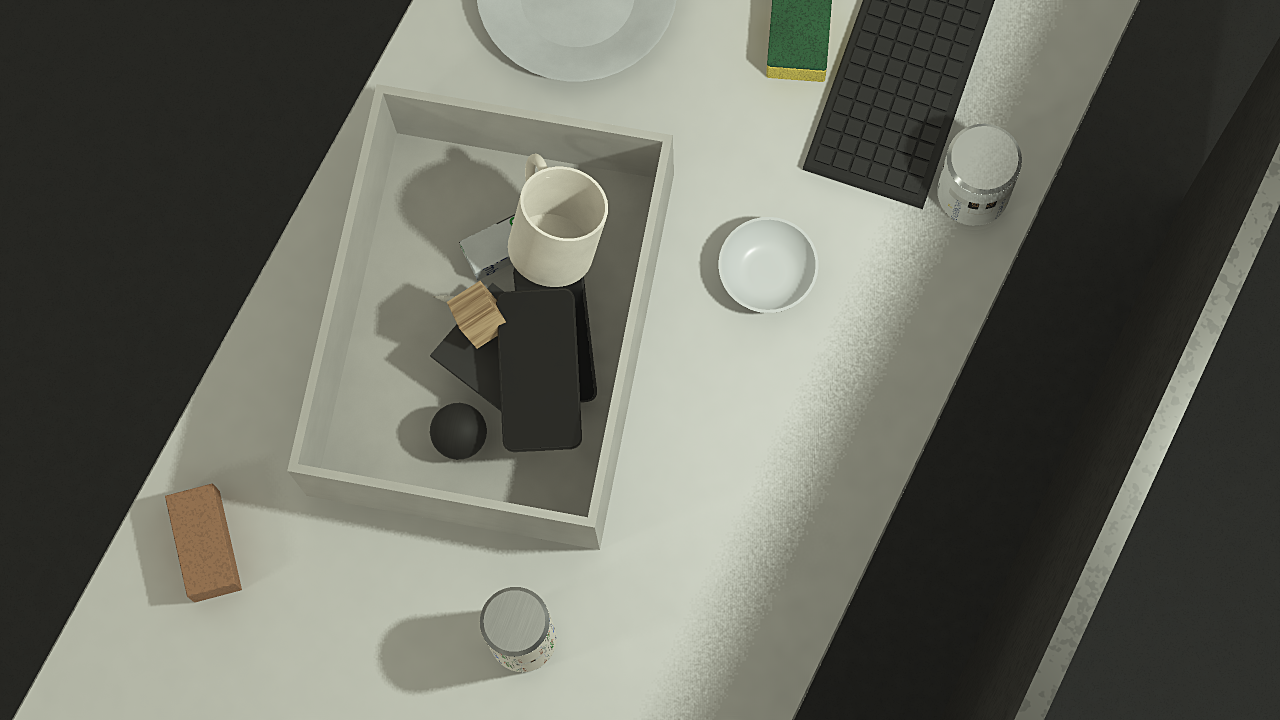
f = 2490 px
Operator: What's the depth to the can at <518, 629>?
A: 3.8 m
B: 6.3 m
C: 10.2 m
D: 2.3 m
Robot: D
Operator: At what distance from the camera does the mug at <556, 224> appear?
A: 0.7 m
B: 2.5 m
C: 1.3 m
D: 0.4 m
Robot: B
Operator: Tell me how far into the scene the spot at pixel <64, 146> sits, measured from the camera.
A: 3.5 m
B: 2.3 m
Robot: A
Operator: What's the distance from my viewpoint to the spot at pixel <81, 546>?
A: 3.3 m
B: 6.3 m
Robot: A
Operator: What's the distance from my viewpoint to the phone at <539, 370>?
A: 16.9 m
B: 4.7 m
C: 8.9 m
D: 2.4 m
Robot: D
